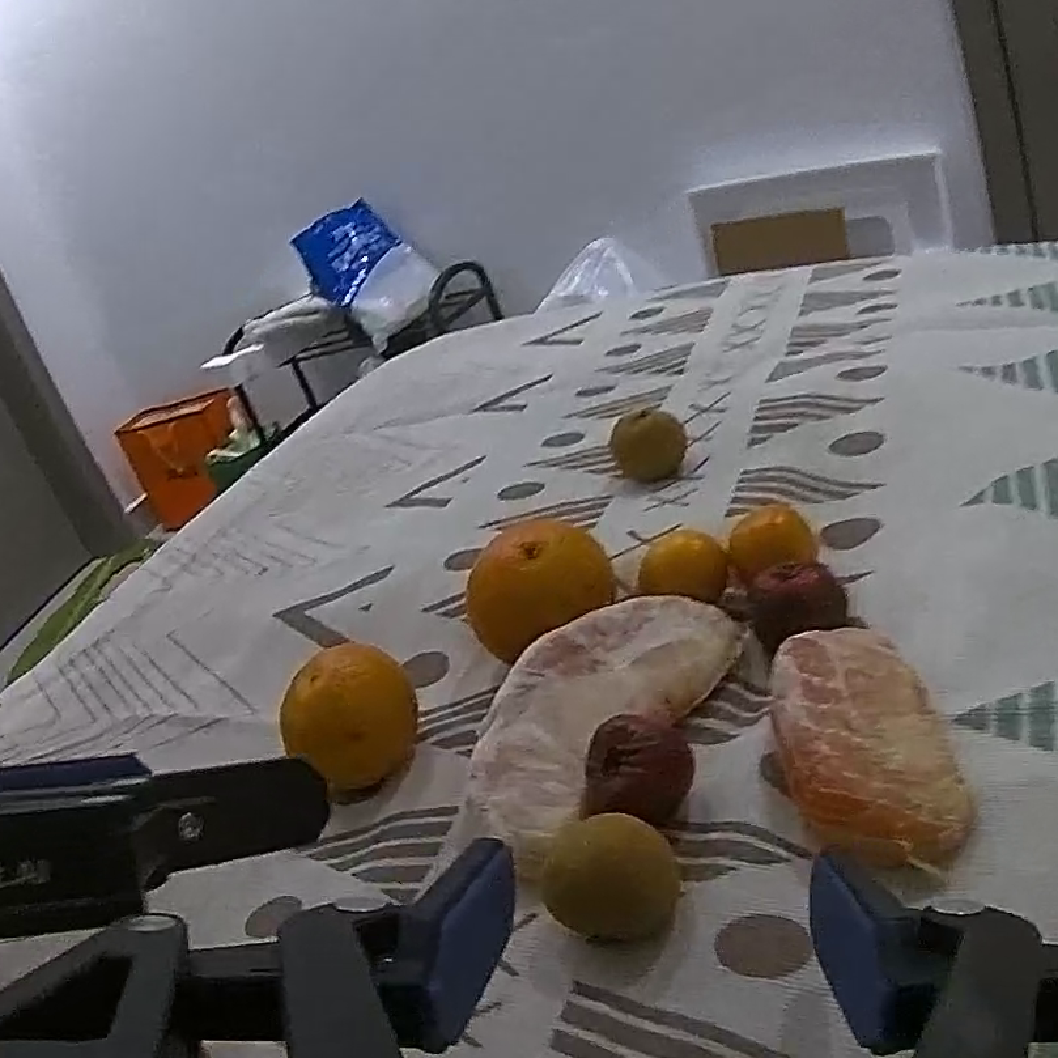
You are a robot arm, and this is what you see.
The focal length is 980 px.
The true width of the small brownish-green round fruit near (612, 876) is twenty-seven millimetres.
